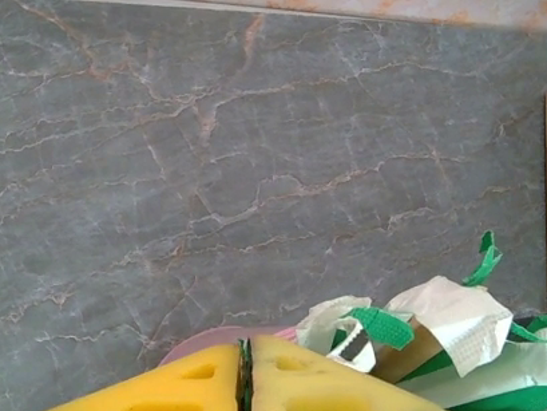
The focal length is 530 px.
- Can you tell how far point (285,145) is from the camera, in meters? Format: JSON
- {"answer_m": 0.344}
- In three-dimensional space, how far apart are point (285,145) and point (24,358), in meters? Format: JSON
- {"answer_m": 0.195}
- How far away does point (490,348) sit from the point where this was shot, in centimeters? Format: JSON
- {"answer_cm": 10.3}
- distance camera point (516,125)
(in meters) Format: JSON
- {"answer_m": 0.415}
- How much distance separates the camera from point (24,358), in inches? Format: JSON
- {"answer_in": 10.5}
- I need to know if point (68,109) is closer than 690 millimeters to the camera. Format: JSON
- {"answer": true}
